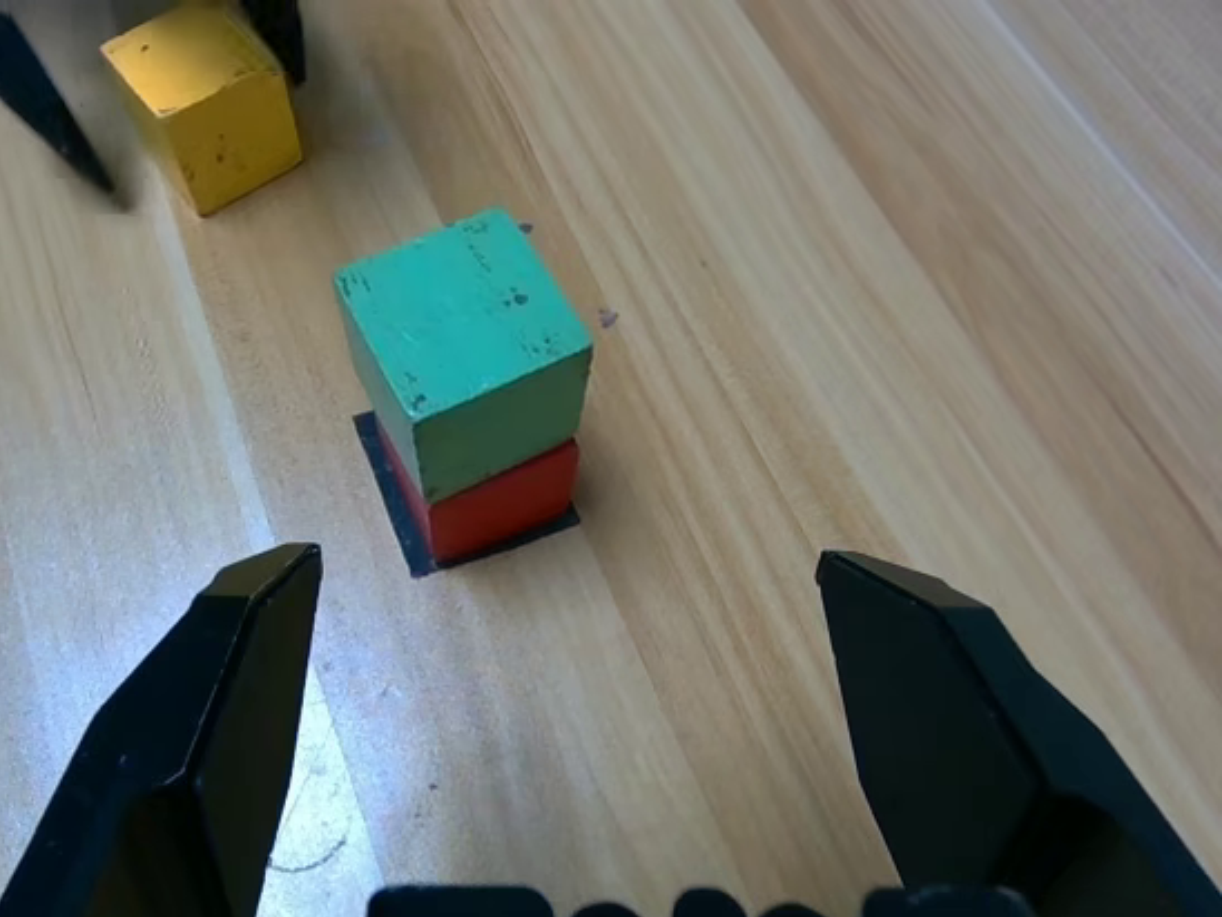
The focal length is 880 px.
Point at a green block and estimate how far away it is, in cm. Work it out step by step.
Pixel: (471, 346)
Edges: (419, 239), (524, 461)
Apparent size = sqrt((524 - 419)^2 + (461 - 239)^2) = 246 px
True size ≈ 5.4 cm
Depth = focal length * true size / apparent size = 880 * 5.4 / 246 = 19.3 cm
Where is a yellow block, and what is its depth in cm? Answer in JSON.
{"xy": [208, 90], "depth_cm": 25.8}
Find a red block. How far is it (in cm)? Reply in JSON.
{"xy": [525, 496], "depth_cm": 22.5}
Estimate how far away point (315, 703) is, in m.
0.226
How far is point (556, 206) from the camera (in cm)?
29.4
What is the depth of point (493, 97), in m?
0.313
